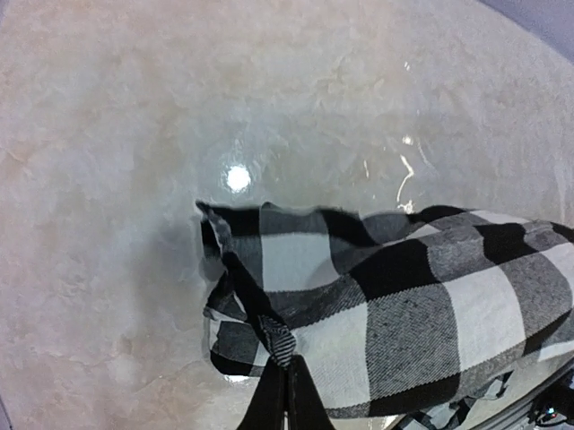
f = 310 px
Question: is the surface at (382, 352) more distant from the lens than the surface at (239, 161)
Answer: no

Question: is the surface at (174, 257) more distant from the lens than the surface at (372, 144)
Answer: no

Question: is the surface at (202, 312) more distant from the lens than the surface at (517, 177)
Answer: no

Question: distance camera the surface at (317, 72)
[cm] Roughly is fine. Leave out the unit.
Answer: 28

